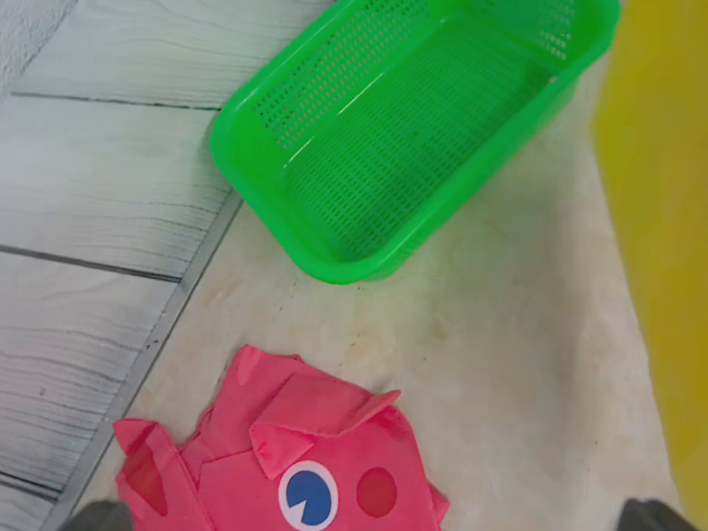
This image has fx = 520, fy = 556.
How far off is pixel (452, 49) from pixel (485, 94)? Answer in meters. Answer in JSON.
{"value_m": 0.075}

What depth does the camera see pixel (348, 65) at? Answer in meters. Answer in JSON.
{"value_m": 0.577}

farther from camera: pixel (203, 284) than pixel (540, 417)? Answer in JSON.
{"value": true}

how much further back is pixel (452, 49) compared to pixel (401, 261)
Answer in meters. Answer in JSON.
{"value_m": 0.091}

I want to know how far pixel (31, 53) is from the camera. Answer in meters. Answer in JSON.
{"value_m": 0.738}

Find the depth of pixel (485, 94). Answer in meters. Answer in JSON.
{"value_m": 0.553}

